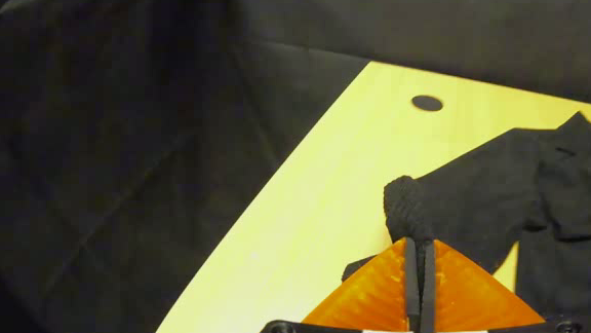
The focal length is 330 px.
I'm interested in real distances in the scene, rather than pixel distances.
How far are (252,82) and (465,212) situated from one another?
0.708m

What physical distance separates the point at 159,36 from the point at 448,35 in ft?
1.913

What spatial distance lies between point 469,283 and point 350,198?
0.769ft

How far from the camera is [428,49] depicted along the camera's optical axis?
0.587m

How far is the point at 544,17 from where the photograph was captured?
0.419 metres

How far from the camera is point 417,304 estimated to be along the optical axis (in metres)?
0.093

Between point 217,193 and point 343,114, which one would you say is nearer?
point 343,114

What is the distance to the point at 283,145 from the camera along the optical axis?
984mm

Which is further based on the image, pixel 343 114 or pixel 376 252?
pixel 343 114

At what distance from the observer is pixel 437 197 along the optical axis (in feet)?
1.032

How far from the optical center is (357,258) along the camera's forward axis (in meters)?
0.273

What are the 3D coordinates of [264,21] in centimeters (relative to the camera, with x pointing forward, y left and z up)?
(72.0, 9.9, 38.2)

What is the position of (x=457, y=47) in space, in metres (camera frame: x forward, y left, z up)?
(0.554, -0.319, 0.271)

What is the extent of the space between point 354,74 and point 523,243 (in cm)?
57.3

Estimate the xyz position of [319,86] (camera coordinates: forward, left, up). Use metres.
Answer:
(0.776, -0.055, 0.219)

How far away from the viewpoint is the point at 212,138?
2.716ft

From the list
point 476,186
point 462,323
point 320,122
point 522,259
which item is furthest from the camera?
point 320,122

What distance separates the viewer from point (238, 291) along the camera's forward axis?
256mm

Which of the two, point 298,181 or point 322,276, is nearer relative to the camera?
point 322,276

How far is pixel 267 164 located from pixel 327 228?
731 mm

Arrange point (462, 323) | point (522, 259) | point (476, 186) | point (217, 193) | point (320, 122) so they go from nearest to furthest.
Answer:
point (462, 323) → point (522, 259) → point (476, 186) → point (320, 122) → point (217, 193)

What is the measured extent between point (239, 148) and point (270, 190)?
0.584 metres

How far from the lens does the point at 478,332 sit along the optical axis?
68 mm
